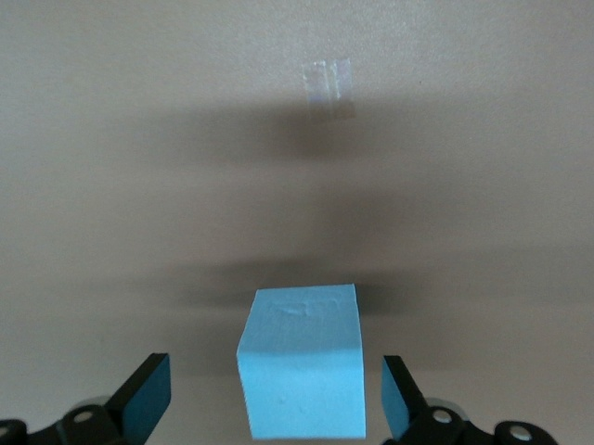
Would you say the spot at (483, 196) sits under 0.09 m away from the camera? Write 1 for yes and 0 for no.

0

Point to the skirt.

I can't find the skirt in this picture.

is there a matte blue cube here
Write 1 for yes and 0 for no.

1

